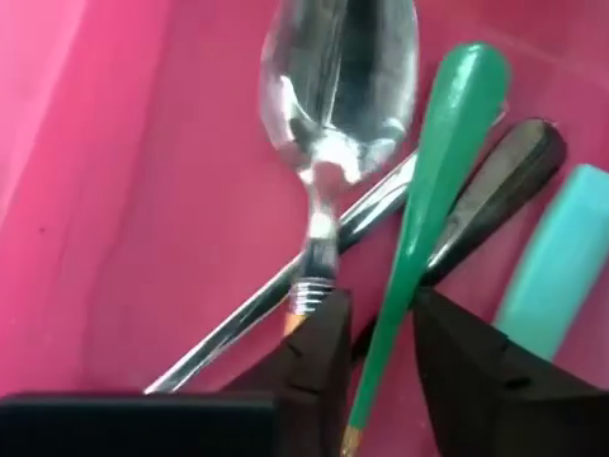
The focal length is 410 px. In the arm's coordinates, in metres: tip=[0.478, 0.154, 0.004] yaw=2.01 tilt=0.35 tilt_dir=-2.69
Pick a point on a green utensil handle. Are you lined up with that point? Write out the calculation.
Green utensil handle: pixel (424, 202)
Spot straight below the gripper: (382, 303)
Gap right in the picture ~ 0.010 m
Gap up in the picture ~ 0.026 m
Picture right, in the arm's axes = (cos(yaw), sin(yaw)) = (cos(2.01), sin(2.01)) = (-0.425, 0.905)
Picture up, in the arm's axes = (-sin(yaw), cos(yaw)) = (-0.905, -0.425)
Move = gap right * picture right + gap up * picture up = 0.010 * (-0.425, 0.905) + 0.026 * (-0.905, -0.425) = (-0.028, -0.002) m
Goal = tip + move = (0.478, 0.154) + (-0.028, -0.002) = (0.450, 0.152) m
Length of the move = sqrt((-0.028)**2 + (-0.002)**2) = 0.028 m
Lined up (within 0.02 m)? 0.028 >= 0.02, so no
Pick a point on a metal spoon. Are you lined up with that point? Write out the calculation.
Metal spoon: pixel (335, 88)
Spot straight below the gripper: (382, 303)
Gap right in the picture ~ -0.013 m
Gap up in the picture ~ 0.056 m
Picture right, in the arm's axes = (cos(yaw), sin(yaw)) = (cos(2.01), sin(2.01)) = (-0.425, 0.905)
Picture up, in the arm's axes = (-sin(yaw), cos(yaw)) = (-0.905, -0.425)
Move = gap right * picture right + gap up * picture up = -0.013 * (-0.425, 0.905) + 0.056 * (-0.905, -0.425) = (-0.045, -0.036) m
Goal = tip + move = (0.478, 0.154) + (-0.045, -0.036) = (0.433, 0.118) m
Length of the move = sqrt((-0.045)**2 + (-0.036)**2) = 0.058 m
Lined up (within 0.02 m)? 0.058 >= 0.02, so no
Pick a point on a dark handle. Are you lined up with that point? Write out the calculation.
Dark handle: pixel (508, 165)
Spot straight below the gripper: (382, 303)
Gap right in the picture ~ 0.035 m
Gap up in the picture ~ 0.037 m
Picture right, in the arm's axes = (cos(yaw), sin(yaw)) = (cos(2.01), sin(2.01)) = (-0.425, 0.905)
Picture up, in the arm's axes = (-sin(yaw), cos(yaw)) = (-0.905, -0.425)
Move = gap right * picture right + gap up * picture up = 0.035 * (-0.425, 0.905) + 0.037 * (-0.905, -0.425) = (-0.048, 0.016) m
Goal = tip + move = (0.478, 0.154) + (-0.048, 0.016) = (0.430, 0.170) m
Length of the move = sqrt((-0.048)**2 + 0.016**2) = 0.051 m
Lined up (within 0.02 m)? 0.051 >= 0.02, so no
